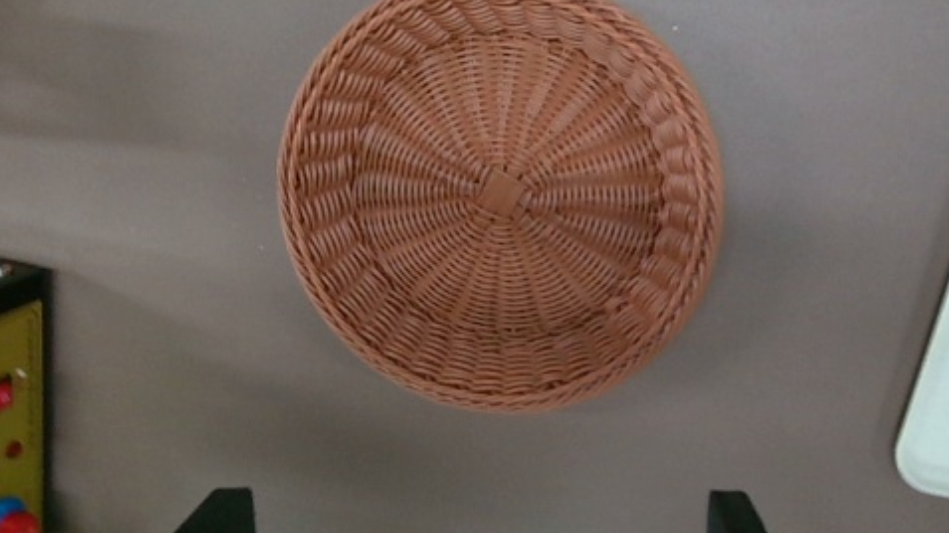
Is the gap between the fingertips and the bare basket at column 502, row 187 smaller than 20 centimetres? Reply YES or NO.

NO.

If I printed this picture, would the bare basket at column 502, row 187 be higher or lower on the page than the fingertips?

Higher.

